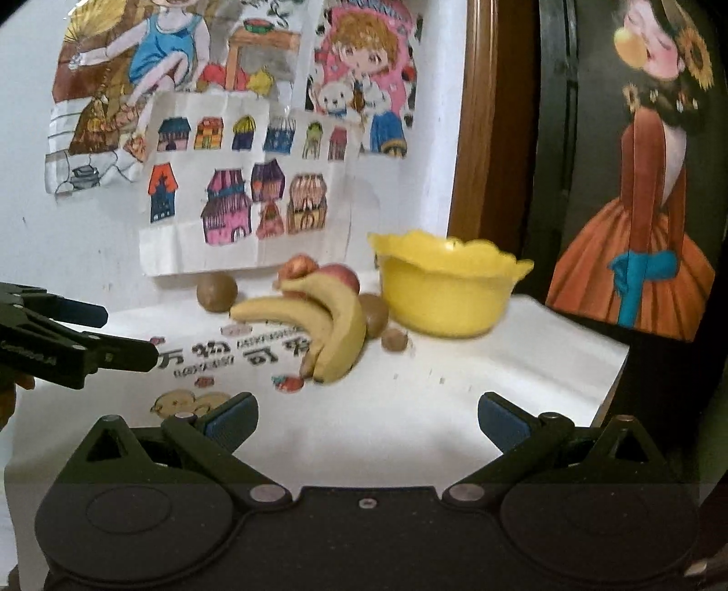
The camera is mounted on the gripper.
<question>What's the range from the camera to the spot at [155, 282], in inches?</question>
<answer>approximately 16.4 in</answer>
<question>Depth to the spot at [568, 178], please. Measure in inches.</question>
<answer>approximately 28.3 in</answer>
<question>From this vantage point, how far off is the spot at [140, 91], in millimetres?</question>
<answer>approximately 300 mm</answer>
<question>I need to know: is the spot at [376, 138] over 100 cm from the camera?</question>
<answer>no</answer>
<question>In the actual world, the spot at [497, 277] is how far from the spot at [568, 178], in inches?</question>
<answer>approximately 24.2 in</answer>
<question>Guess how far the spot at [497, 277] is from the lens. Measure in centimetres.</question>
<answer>approximately 34.7 cm</answer>
